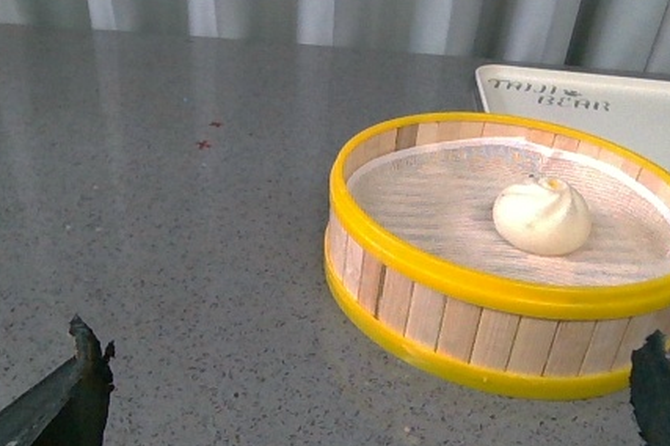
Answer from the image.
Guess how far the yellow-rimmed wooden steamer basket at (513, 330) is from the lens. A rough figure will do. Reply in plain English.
Around 0.30 metres.
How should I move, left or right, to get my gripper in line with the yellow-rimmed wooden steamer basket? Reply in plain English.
Looks like right.
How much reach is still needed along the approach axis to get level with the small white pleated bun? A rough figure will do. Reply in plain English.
I'd say 0.25 metres.
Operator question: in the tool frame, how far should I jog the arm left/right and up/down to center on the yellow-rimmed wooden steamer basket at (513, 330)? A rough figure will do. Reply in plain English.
Go 0.09 metres right and 0.12 metres down.
